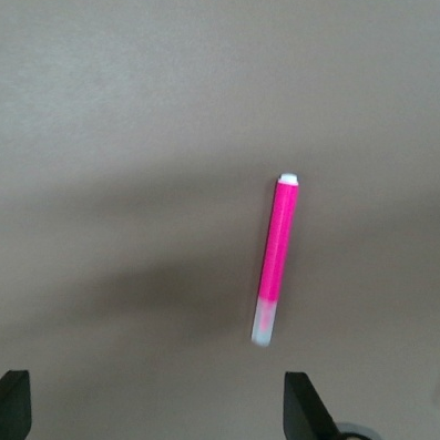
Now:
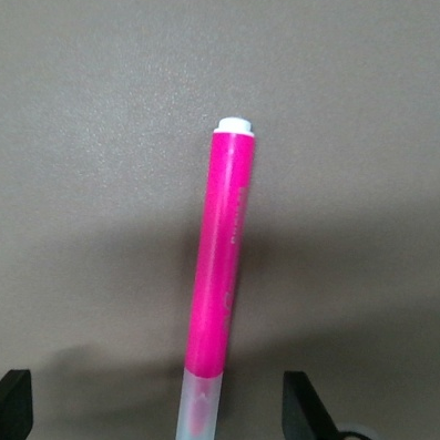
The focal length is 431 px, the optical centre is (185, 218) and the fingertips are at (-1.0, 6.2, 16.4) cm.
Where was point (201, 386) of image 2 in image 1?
[268, 305]
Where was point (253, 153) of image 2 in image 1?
[298, 195]
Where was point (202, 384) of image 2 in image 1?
[269, 304]
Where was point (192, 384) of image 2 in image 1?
[263, 304]
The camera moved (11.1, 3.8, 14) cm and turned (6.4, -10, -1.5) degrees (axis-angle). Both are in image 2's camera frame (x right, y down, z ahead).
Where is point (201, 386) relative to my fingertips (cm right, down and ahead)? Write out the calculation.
In image 1: (268, 305)
Lens distortion: small
Without the rotation = (268, 305) rotated by (-6.4, 10, 1.5) degrees = (350, 366)
Parallax in x = 350 − 201 = 149 px
Pixels from centre = 350 − 185 = 165 px
Depth = (focal length × move right − pixels from centre × move ahead) / parallax = (431 × 11.1 − 165 × 14) / 149 = (4784.1 − 2310) / 149 = 2474.1 / 149 = 16.6 cm
Right of the camera = (x − centre x) × depth / focal length = (201 − 185) × 16.6 / 431 = 0.6 cm
Down from the camera = (y − centre y) × depth / focal length = (386 − 218) × 16.6 / 431 = 6.5 cm
Offset = (right, down, depth) − fingertips = (0.6, 6.5, 16.6) − (-1.0, 6.2, 16.4) = (1.6, 0.3, 0.2) cm
Would closing now pinch that exact spot? yes
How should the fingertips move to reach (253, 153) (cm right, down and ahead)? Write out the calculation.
In image 1: (298, 195)
Lens distortion: small
Without the rotation = (298, 195) rotated by (-6.4, 10, 1.5) degrees = (383, 248)
Parallax in x = 383 − 253 = 130 px
Pixels from centre = 383 − 185 = 198 px
Depth = (focal length × move right − pixels from centre × move ahead) / parallax = (431 × 11.1 − 198 × 14) / 130 = (4784.1 − 2772) / 130 = 2012.1 / 130 = 15.5 cm
Right of the camera = (x − centre x) × depth / focal length = (253 − 185) × 15.5 / 431 = 2.4 cm
Down from the camera = (y − centre y) × depth / focal length = (153 − 218) × 15.5 / 431 = -2.3 cm
Offset = (right, down, depth) − fingertips = (2.4, -2.3, 15.5) − (-1.0, 6.2, 16.4) = (3.4, -8.5, -0.9) cm
Would closing now pinch that exact spot? no
